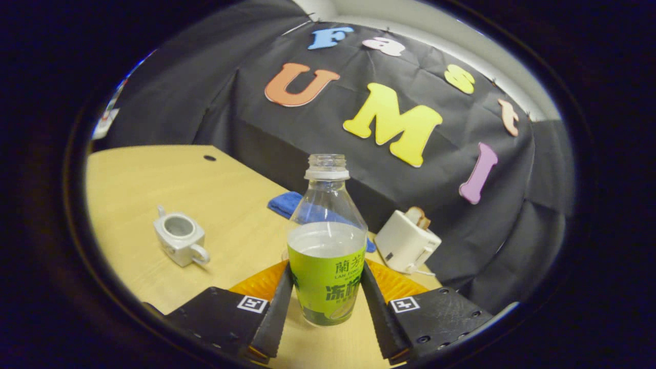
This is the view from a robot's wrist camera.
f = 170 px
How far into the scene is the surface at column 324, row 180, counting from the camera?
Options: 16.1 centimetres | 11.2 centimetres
11.2 centimetres
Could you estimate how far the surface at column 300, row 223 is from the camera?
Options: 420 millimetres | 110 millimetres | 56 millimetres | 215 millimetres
110 millimetres
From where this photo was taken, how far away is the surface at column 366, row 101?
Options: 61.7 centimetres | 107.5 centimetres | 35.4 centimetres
61.7 centimetres
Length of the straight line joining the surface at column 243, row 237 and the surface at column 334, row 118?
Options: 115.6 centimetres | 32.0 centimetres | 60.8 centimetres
60.8 centimetres
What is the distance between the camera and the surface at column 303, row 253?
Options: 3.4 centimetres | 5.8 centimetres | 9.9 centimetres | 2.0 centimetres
9.9 centimetres
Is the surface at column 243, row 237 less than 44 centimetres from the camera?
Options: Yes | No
Yes
